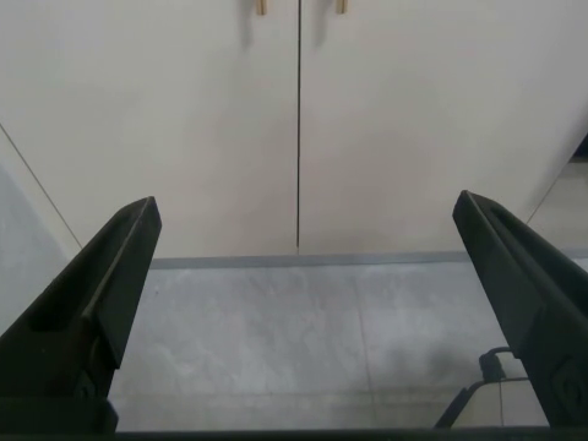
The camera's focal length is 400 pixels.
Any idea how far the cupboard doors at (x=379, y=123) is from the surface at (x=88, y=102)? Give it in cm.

36.1

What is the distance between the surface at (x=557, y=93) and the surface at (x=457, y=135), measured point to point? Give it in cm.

12.5

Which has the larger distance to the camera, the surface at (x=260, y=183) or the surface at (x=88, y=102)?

surface at (x=260, y=183)

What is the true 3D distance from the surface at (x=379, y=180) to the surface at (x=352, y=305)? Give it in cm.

28.3

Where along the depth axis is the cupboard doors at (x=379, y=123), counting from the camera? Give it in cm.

52.8

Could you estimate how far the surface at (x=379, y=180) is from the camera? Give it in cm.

60.7

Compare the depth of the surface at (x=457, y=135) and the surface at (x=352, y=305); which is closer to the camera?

surface at (x=457, y=135)

